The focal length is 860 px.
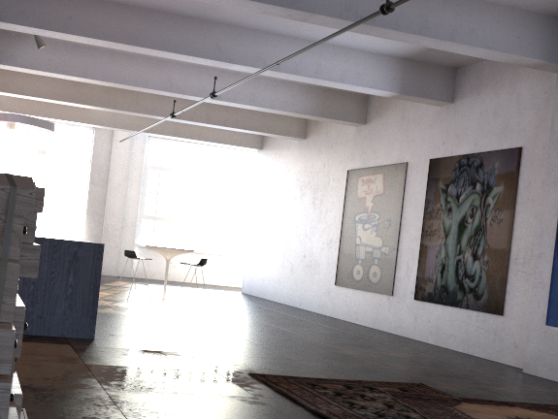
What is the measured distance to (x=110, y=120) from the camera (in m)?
19.5

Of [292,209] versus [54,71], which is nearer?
[54,71]

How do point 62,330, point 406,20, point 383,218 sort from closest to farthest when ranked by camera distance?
point 62,330
point 406,20
point 383,218

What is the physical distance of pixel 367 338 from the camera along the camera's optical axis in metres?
12.1

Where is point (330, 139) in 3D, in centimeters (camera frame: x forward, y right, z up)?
(1674, 99, 135)

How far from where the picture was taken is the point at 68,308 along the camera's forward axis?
8.41 m

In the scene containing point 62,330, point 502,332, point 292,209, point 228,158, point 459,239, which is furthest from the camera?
point 228,158

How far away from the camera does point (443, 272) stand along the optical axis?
1216 centimetres

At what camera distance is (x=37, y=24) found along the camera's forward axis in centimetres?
1060

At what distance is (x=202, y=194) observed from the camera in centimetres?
2331

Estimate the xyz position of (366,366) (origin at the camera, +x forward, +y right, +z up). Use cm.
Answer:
(876, 90, -161)

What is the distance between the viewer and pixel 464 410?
636 centimetres

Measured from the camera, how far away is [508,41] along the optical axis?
9476 millimetres

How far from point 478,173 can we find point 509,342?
2415mm

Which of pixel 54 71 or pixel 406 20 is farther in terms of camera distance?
pixel 54 71

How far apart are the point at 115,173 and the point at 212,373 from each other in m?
15.7

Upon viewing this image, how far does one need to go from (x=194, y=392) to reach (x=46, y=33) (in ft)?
20.8

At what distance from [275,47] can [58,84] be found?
624 centimetres

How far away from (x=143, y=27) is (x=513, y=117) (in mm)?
4845

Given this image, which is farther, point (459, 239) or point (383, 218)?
point (383, 218)

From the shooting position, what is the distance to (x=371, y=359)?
31.0 feet

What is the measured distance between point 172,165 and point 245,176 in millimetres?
2055

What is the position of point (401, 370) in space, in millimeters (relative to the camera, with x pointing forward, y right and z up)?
(8758, 1255, -1648)
